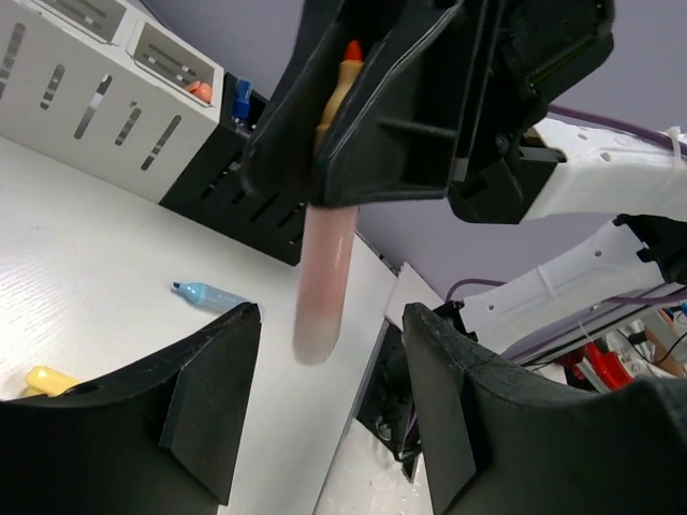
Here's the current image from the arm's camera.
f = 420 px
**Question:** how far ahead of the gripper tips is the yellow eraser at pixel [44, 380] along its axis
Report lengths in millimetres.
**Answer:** Roughly 34 millimetres.

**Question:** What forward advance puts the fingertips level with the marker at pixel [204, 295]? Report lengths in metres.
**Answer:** Roughly 0.159 metres.

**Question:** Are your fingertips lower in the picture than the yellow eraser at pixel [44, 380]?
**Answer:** No.

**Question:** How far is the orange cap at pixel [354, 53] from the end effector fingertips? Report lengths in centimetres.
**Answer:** Roughly 8.4 centimetres.

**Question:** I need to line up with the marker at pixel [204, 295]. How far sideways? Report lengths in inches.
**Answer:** 5.4 inches left.

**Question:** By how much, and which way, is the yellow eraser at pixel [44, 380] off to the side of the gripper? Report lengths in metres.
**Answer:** 0.198 metres left.

